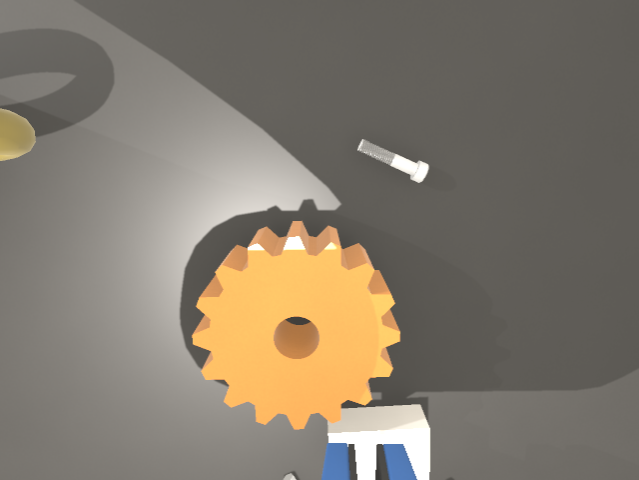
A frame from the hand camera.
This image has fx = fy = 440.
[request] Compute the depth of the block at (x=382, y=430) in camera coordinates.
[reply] 0.143 metres
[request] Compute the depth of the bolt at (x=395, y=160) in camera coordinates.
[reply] 0.132 metres
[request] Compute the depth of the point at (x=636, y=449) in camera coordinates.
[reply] 0.161 metres
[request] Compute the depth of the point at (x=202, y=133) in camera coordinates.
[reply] 0.134 metres
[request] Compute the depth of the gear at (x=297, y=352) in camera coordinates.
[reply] 0.130 metres
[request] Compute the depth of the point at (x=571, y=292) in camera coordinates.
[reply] 0.147 metres
